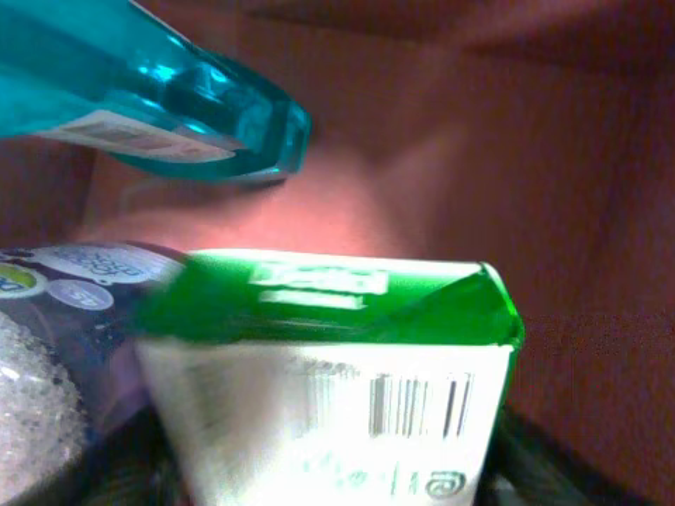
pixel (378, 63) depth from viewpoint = 0.157m
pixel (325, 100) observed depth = 0.163m
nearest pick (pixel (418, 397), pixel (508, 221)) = pixel (418, 397)
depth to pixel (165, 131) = 0.096m
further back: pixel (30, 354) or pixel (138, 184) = pixel (138, 184)
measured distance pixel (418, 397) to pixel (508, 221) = 0.099m
